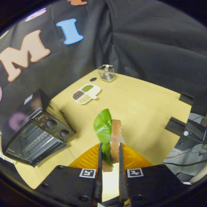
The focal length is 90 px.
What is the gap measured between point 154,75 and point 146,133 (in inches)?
28.49

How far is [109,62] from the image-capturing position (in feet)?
2.889

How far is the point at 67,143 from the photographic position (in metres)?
0.328

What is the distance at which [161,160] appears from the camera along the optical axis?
17.5cm

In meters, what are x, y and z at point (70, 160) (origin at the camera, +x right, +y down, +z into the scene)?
(-0.125, 0.234, 0.265)

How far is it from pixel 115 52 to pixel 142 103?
771 mm

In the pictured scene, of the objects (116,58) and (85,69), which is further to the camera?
(116,58)

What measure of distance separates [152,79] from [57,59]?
2.798 ft

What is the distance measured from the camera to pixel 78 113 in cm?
45.1

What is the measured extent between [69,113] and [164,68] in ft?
2.664

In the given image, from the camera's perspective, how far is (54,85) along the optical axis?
644 millimetres

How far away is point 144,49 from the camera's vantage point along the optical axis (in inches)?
24.40

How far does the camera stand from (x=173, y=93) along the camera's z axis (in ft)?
1.198

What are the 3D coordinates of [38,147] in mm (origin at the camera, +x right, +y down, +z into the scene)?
(-297, 218, 297)

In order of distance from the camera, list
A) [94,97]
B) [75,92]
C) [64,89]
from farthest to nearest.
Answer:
[64,89] → [75,92] → [94,97]

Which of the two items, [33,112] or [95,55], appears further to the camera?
[95,55]

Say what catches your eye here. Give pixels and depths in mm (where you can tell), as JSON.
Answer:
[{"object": "green lettuce leaf", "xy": [103, 126]}, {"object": "table", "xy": [143, 106], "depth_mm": 365}, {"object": "toaster oven", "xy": [36, 135], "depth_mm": 347}, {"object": "orange plate", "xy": [133, 159], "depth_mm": 83}, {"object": "sandwich", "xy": [114, 141]}, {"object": "divided dish", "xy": [85, 94], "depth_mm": 521}]

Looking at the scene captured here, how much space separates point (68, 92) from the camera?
0.652 meters
